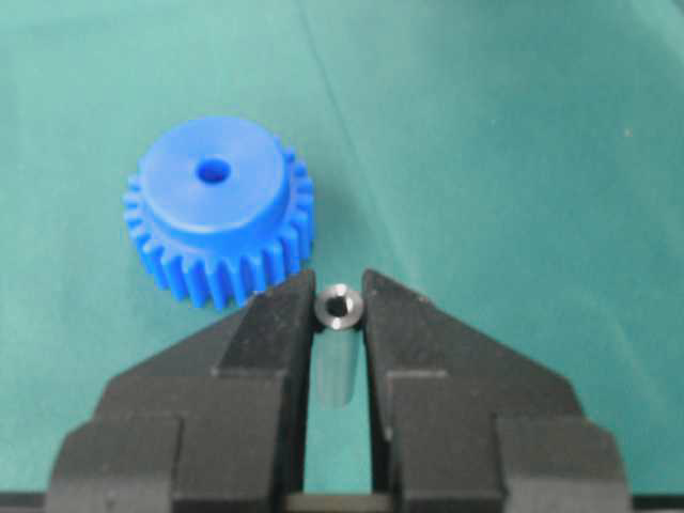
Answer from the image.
Q1. which one closer to camera, the spot at pixel <237, 321> or the spot at pixel <603, 131>?
A1. spot at pixel <237, 321>

Q2. In this image, is the spot at pixel <322, 59> over 17 centimeters away from the camera?
A2. yep

Q3. Could you figure out which of the spot at pixel <121, 327> and the spot at pixel <459, 434> is farther away?
A3. spot at pixel <121, 327>

Q4. How far away does the spot at pixel <231, 78> sit from the point where this was shot (centimeters)? Just the number.
A4. 37.3

Q5. What's the depth to the spot at pixel <111, 206> (centimeters)? Just the number.
A5. 32.7

